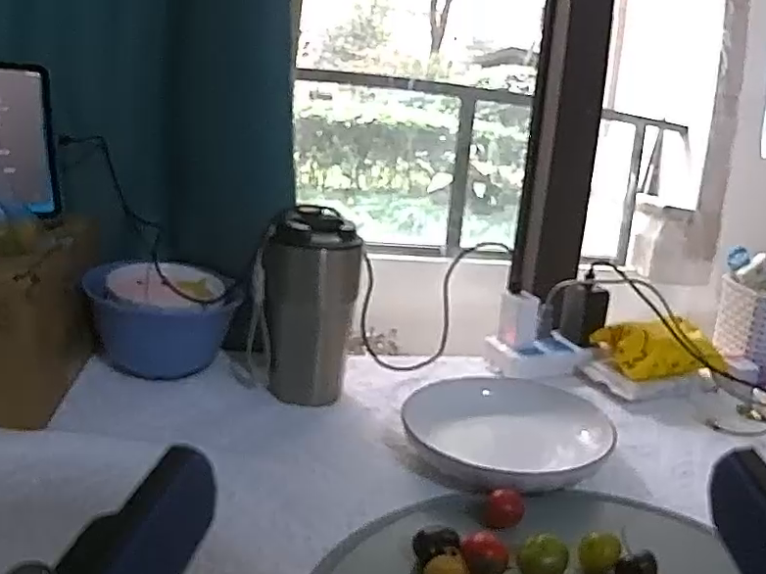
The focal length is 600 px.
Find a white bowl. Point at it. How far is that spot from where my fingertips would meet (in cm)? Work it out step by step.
Where the fingertips would meet: at (455, 442), depth ≈ 13.1 cm
White bowl: at (491, 433), depth ≈ 51.3 cm
Ahead = object depth - fingertip depth = 51.3 - 13.1 = 38.2 cm
Right of the fingertips ≈ 3.1 cm
Down from the fingertips ≈ 9.4 cm
Distance = sqrt(ahead^2 + right^2 + down^2) = sqrt(38.2^2 + 3.1^2 + 9.4^2) = 39.5 cm
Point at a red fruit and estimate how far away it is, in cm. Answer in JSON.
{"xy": [502, 512], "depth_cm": 37.9}
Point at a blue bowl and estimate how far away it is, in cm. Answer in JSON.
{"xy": [148, 340], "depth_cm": 48.3}
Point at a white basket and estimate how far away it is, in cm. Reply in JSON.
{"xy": [757, 322], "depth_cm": 65.1}
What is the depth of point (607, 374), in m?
0.64
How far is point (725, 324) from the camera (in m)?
0.71
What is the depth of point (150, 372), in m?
0.51
